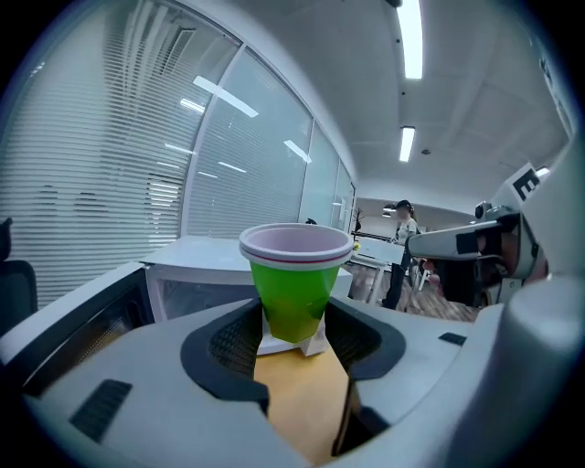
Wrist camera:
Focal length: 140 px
Question: How far off is point <405, 262> from whoever took this picture? (Unit: m) A rough figure will do.
Answer: Around 1.8 m.

Question: Point <312, 218> is less than 1 m from camera, true? (yes/no)
Answer: No.

Question: In this photo, does point <379, 244> lie less than 1 m from the point the shot was taken from? (yes/no)
Answer: No.

Question: Is point <292, 137> more remote from the camera than point <323, 296>? (yes/no)
Answer: Yes.

Question: Is the distance from the camera to point <243, 121> greater than the distance to point <179, 265>? (yes/no)
Answer: Yes.

Question: Could you tell me how far apart point <323, 296> and point <379, 244> really are? (Unit: m) A rough figure will do.
Answer: Around 2.3 m.

